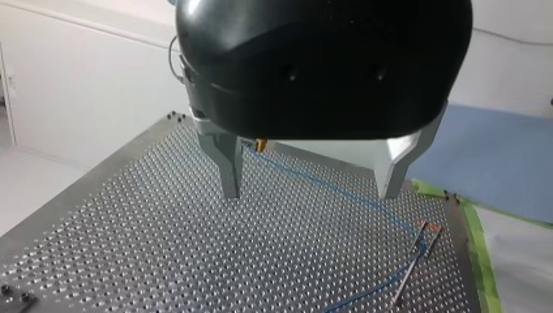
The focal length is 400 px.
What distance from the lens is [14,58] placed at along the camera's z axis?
167.0 centimetres

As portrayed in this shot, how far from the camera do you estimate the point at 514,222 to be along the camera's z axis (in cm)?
100.3

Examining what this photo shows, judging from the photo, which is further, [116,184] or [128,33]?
[128,33]

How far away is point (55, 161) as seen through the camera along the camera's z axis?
192.9 cm

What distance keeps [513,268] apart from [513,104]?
0.86 metres

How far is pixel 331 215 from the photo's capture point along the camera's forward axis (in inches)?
33.54

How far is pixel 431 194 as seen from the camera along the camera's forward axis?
1.03 metres

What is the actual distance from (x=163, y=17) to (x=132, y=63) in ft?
0.82

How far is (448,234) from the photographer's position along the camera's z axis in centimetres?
88.7

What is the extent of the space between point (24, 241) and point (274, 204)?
45.0 centimetres

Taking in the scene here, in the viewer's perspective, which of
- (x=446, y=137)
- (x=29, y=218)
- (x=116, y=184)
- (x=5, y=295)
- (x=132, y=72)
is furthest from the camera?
(x=132, y=72)

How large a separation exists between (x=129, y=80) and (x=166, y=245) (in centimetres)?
114.2

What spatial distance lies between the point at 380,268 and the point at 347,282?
0.281 ft

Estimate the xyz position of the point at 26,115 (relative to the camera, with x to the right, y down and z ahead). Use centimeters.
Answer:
(-116.2, -24.4, 181.6)

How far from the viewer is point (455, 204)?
101.4 cm

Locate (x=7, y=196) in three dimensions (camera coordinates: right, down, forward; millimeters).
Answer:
(-1163, 117, 1687)

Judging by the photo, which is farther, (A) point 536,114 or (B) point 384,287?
(A) point 536,114

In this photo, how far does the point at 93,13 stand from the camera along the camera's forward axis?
1.63 m

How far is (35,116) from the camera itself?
181.1 cm

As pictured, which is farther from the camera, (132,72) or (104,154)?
(104,154)

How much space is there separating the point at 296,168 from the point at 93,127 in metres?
1.19

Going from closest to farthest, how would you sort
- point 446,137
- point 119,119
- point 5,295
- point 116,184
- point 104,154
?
point 5,295 → point 116,184 → point 446,137 → point 119,119 → point 104,154

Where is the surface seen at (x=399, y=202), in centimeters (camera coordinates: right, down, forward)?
(28.8, 8.2, 96.2)
